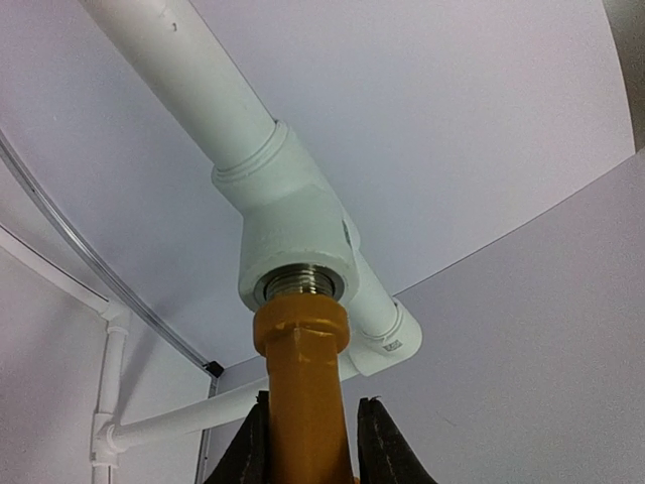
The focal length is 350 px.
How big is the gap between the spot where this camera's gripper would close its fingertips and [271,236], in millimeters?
55

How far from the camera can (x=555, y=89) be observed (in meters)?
0.406

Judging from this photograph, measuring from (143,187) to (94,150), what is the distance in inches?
3.74

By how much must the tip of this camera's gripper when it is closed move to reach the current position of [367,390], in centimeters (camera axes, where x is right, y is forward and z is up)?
(7.2, 36.7, -15.9)

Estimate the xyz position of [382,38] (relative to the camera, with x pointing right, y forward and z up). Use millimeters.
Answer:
(84, 377, 254)

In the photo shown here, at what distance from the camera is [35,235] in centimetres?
38.1

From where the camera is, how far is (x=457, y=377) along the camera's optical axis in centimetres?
40.3

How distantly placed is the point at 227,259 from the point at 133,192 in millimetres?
176

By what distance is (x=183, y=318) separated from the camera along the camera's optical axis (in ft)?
1.895

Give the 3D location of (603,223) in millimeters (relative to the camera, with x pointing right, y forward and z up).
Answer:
(459, 421, 31)

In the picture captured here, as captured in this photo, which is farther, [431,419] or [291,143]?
[431,419]

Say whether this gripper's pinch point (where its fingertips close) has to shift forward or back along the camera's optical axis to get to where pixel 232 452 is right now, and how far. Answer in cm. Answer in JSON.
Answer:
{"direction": "back", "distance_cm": 2.7}

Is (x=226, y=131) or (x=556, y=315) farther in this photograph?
(x=556, y=315)

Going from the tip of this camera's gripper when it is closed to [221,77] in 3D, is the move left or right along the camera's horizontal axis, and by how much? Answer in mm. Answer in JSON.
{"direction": "left", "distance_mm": 29}

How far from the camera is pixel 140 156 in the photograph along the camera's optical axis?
43.2 centimetres

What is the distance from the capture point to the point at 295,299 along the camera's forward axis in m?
0.088

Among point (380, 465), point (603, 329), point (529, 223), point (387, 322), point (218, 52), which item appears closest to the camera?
point (380, 465)

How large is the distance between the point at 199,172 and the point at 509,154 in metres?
0.454

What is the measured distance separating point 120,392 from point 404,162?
511mm

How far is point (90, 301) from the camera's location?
1.390 feet

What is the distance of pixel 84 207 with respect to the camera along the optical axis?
1.506 ft

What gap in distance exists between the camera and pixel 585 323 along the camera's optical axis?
0.342 m

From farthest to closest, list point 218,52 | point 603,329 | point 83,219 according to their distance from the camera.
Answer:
1. point 83,219
2. point 603,329
3. point 218,52

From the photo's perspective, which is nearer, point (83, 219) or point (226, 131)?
point (226, 131)

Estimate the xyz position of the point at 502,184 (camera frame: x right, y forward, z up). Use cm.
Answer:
(29.2, 48.3, 9.1)

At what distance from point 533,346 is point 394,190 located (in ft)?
0.943

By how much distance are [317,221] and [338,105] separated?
0.359 meters
